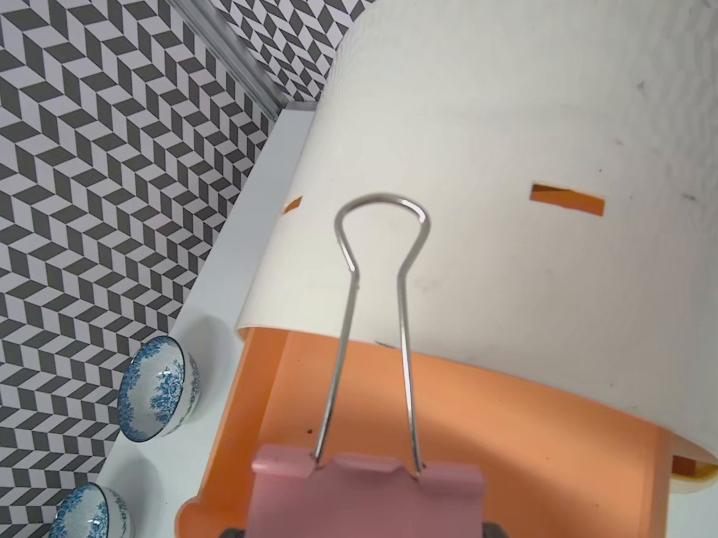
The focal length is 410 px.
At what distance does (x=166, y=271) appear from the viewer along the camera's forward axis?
0.600 metres

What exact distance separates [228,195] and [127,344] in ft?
0.862

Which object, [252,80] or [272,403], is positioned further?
[252,80]

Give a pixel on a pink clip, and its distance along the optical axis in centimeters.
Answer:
[366,533], 7.8 centimeters

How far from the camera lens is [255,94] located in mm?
645

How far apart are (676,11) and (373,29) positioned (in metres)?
0.118

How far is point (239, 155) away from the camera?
2.147ft

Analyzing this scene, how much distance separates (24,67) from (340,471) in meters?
0.547

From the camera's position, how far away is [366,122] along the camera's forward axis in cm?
18.0

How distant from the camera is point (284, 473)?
8.1 centimetres

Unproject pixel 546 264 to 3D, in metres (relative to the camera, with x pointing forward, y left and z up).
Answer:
(0.131, -0.056, 0.001)

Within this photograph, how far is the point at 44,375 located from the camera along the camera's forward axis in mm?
502

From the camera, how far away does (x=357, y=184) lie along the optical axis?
0.167 meters

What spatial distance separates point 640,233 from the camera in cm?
13.8

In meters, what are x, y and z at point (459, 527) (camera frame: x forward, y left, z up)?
(0.079, -0.019, -0.047)

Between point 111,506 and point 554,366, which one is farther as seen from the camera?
point 111,506

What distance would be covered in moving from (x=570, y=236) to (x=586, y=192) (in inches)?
0.63

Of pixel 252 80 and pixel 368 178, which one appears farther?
pixel 252 80
